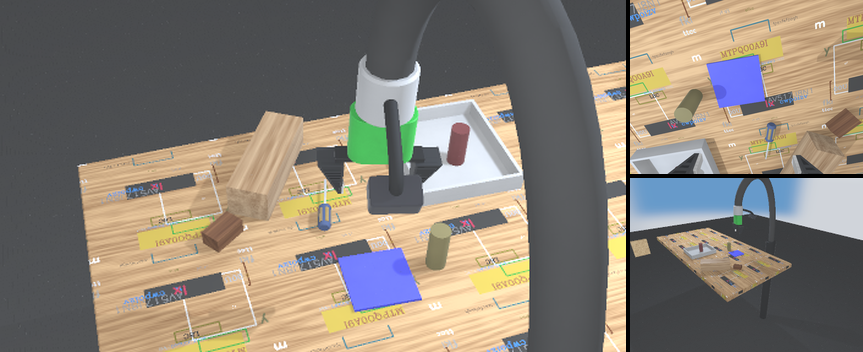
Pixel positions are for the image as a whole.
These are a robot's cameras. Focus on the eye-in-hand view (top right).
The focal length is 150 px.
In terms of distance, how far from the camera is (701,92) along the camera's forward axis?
0.929ft

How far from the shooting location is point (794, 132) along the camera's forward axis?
32.9cm

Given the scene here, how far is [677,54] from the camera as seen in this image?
255mm

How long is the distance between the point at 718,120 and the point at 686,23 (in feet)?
0.611

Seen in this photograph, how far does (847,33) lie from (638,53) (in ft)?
1.113

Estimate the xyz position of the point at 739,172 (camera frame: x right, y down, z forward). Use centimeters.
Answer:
(-1.7, 21.1, 38.0)

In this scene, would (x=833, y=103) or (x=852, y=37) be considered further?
(x=833, y=103)

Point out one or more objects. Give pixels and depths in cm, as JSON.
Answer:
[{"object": "tile", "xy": [737, 81], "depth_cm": 27.2}, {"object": "block", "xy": [842, 123], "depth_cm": 29.1}, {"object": "screwdriver", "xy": [770, 134], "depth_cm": 30.5}, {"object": "cylinder", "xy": [688, 106], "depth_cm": 23.3}]

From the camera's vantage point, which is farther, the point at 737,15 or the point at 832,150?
the point at 832,150

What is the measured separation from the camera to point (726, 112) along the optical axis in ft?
1.001

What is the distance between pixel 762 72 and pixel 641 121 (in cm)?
26.5

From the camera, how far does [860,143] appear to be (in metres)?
0.343

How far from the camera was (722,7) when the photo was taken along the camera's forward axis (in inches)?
8.91

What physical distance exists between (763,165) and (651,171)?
0.882 feet

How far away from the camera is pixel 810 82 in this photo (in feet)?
0.915

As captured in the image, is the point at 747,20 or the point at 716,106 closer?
the point at 747,20

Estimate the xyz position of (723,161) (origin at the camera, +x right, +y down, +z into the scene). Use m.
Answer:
(-0.054, 0.178, 0.365)

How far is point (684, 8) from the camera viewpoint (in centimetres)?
22.7
